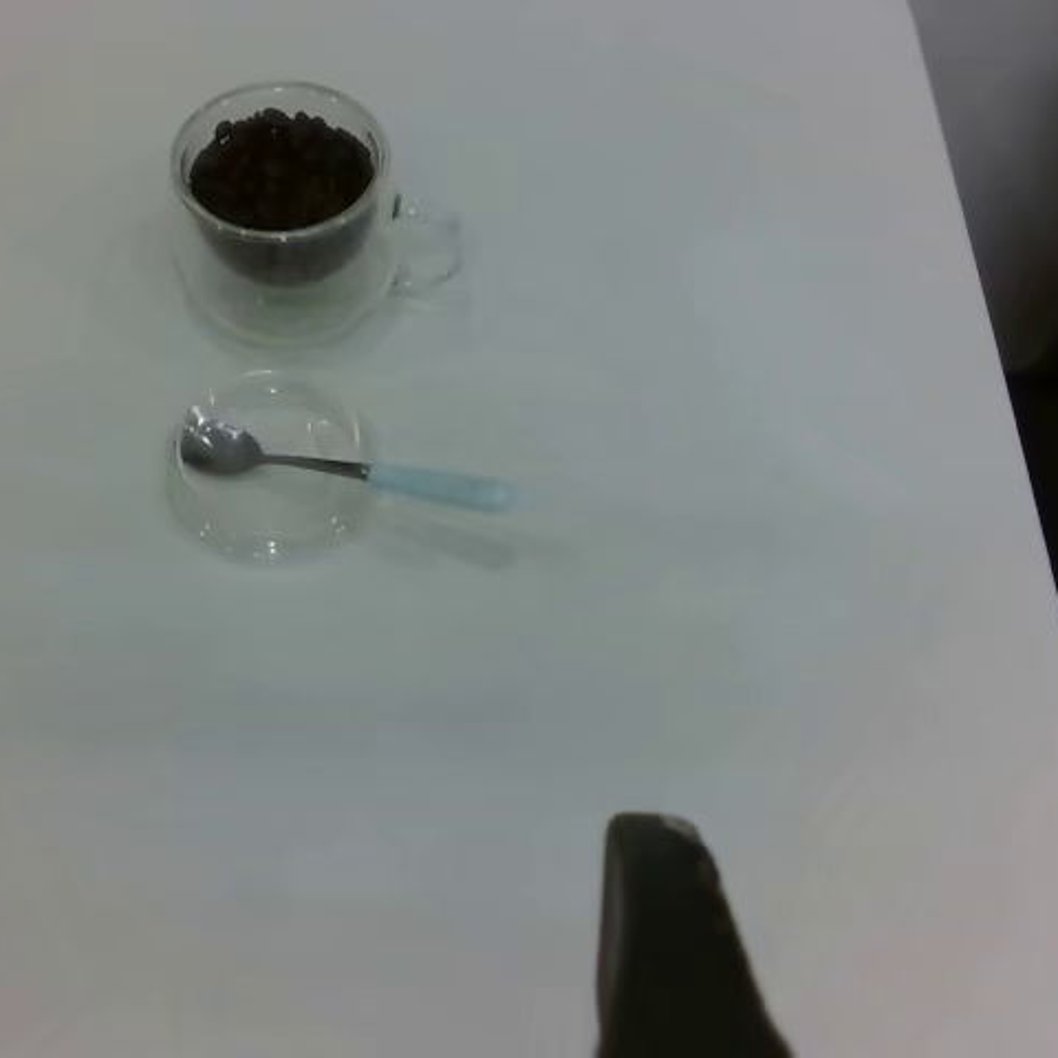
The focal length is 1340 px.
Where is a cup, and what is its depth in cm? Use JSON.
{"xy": [276, 287], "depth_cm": 56.4}
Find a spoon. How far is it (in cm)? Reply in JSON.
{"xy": [217, 446], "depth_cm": 55.0}
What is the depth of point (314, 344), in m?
0.581
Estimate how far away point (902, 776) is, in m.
0.485
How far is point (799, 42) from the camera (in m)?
0.674
